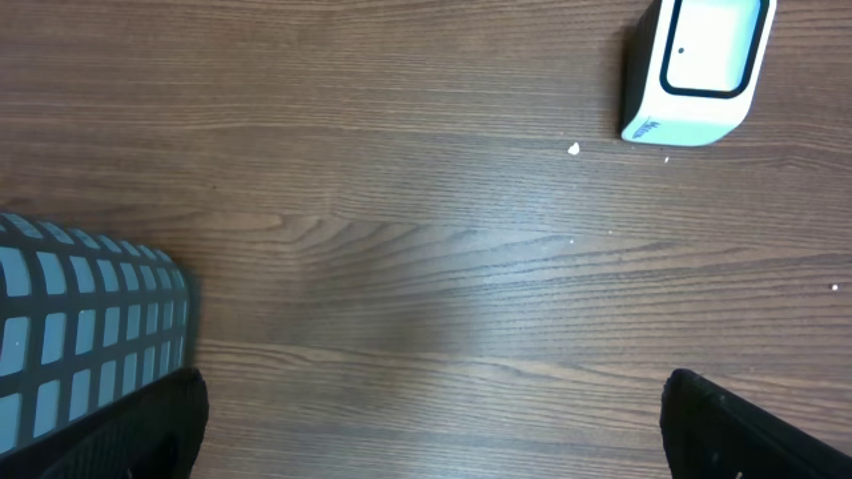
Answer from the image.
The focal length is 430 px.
Find: distance between gripper tips and the grey basket at (x=99, y=308). (in metres)
Answer: Around 0.254m.
